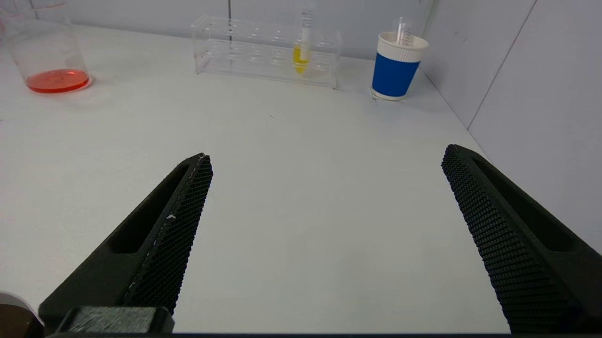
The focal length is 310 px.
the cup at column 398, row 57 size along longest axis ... 9 centimetres
